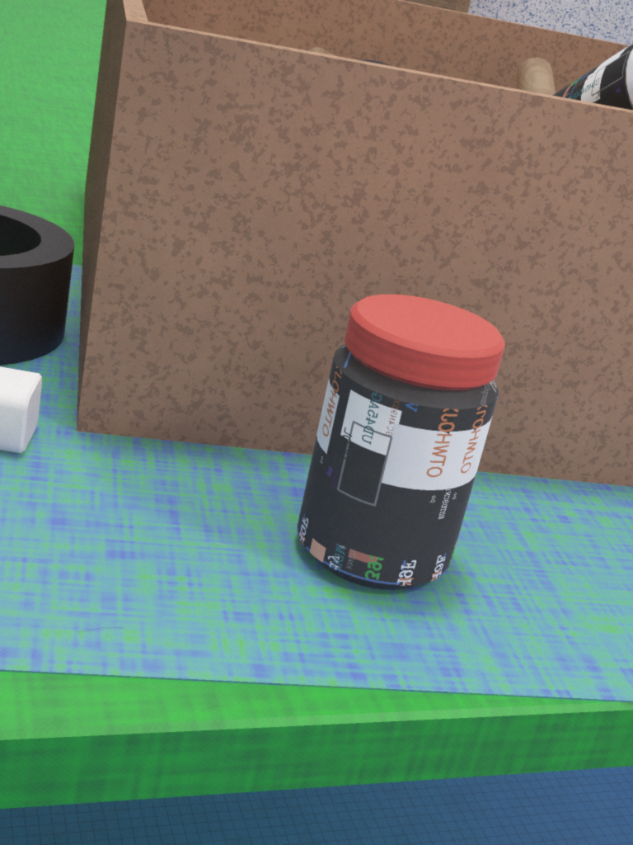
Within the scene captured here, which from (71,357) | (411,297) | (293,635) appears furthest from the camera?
(71,357)

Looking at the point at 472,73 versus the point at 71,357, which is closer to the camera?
the point at 71,357

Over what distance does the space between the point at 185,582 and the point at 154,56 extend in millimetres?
196

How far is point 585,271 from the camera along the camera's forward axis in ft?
1.662

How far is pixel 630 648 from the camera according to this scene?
0.428m

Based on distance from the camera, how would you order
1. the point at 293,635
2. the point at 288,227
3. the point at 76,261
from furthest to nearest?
the point at 76,261, the point at 288,227, the point at 293,635

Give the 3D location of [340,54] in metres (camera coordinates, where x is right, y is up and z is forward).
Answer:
(0.017, 0.263, 0.834)

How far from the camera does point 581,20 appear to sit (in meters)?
3.698

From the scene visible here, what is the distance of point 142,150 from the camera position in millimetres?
452

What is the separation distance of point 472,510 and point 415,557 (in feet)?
0.295

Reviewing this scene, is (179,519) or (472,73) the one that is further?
(472,73)

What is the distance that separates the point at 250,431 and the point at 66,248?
0.455ft

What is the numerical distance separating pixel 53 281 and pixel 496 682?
288mm

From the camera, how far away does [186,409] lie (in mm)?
504

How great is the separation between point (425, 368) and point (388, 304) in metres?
0.040

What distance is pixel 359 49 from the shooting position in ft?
2.737

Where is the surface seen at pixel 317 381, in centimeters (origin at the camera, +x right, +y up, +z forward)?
(0.1, 1.8, 50.8)

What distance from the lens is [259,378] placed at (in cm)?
50.3

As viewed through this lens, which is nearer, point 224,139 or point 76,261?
point 224,139

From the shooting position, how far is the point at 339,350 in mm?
422

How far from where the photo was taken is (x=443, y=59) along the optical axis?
847mm

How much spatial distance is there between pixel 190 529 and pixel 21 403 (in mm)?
85

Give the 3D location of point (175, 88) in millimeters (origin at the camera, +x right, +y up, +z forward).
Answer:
(-54, 127, 444)
